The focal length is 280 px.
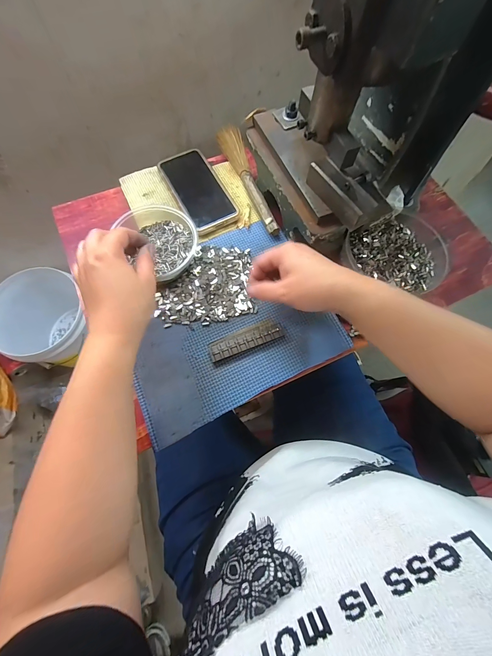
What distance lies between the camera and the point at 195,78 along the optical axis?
50.7cm

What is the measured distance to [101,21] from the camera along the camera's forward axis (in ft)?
1.382

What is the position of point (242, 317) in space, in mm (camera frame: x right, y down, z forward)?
(-5, -15, 381)

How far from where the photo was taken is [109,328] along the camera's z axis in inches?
10.05

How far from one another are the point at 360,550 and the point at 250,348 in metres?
0.223

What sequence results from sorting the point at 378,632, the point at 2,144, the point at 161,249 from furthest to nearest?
the point at 2,144
the point at 161,249
the point at 378,632

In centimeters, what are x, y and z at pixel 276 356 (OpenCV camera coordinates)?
(4.0, 3.7, 36.6)

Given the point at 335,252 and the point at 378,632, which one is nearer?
the point at 378,632

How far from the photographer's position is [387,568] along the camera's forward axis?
0.591 ft

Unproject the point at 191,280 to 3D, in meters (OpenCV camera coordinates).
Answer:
(-0.074, -0.064, 0.381)

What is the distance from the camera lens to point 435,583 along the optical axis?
16.5 centimetres

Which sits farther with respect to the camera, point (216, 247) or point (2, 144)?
point (2, 144)

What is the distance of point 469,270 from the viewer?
1.391 ft

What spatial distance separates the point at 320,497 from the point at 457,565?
9.7 cm

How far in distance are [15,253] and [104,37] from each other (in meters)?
0.560

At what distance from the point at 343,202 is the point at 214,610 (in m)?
0.380

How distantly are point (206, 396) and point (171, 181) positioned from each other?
1.110 feet

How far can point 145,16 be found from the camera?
423mm

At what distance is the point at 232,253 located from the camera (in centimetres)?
40.5

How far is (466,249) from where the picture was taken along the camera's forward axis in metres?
0.444

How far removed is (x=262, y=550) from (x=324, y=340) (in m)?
0.243

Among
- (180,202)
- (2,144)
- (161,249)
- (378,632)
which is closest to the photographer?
(378,632)
